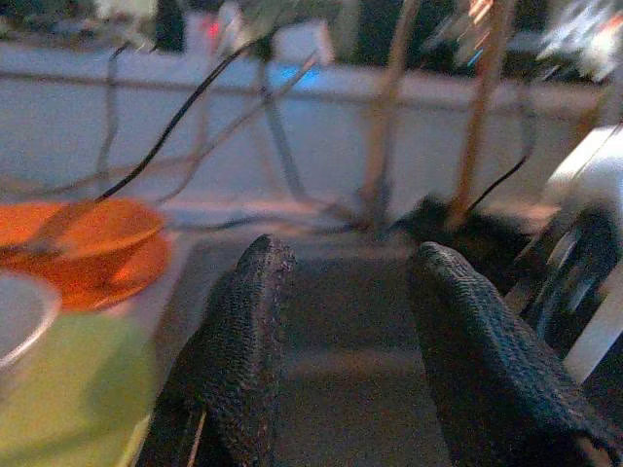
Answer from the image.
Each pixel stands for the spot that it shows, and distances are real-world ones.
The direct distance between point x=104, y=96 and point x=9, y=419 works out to 42.3 centimeters.
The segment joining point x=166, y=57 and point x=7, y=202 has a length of 28.4 centimeters.
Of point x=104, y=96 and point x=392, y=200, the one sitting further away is point x=392, y=200.
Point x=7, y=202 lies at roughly 51.0 centimeters from the camera.
